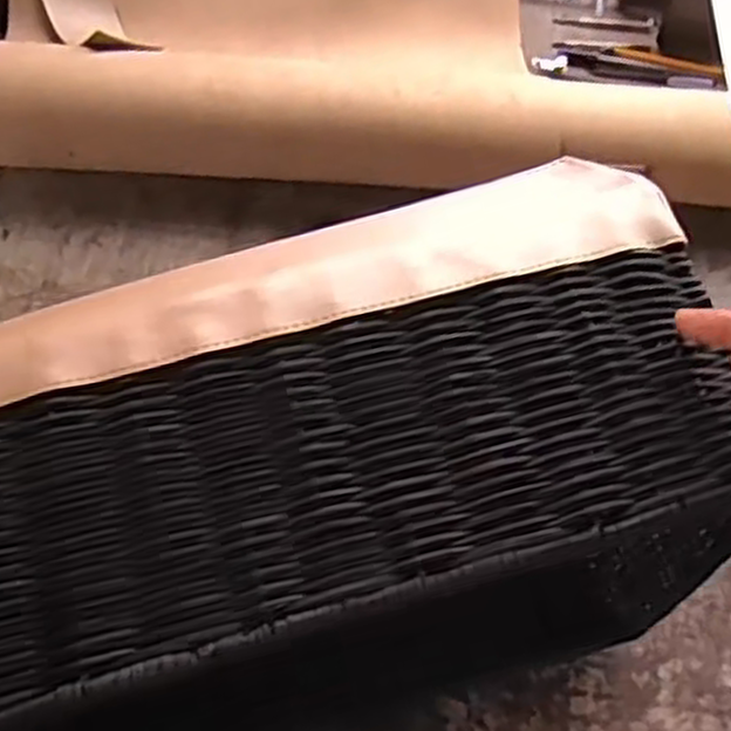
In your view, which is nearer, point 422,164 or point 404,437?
point 404,437

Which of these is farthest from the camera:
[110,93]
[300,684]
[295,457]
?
[110,93]

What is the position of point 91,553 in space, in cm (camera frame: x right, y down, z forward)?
(-10.4, 7.1, 34.5)

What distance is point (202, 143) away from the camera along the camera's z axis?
0.767 metres

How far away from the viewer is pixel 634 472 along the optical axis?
1.222 feet

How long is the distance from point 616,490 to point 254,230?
49.3 centimetres

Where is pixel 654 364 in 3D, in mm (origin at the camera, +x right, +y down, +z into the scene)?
(126, 0, 396)

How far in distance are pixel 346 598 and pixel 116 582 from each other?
0.087 metres

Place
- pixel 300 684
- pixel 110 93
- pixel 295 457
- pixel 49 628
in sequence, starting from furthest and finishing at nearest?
1. pixel 110 93
2. pixel 300 684
3. pixel 295 457
4. pixel 49 628

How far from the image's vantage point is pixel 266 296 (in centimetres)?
40.0

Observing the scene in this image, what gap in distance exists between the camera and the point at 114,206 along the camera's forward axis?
2.590ft

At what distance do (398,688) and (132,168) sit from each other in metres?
0.477

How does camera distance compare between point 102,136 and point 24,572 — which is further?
point 102,136

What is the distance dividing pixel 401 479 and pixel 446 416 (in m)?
0.034

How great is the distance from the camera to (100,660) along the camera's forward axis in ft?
1.088

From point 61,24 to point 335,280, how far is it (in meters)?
0.607

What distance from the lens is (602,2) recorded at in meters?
0.921

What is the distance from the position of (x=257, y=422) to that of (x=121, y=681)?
0.110 metres

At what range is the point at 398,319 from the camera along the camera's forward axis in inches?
15.71

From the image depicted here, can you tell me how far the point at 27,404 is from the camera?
0.373 metres

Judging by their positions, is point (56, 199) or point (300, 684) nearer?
point (300, 684)

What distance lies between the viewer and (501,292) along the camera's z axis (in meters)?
0.410

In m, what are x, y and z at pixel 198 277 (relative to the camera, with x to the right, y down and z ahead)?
(-0.075, -0.040, 0.406)
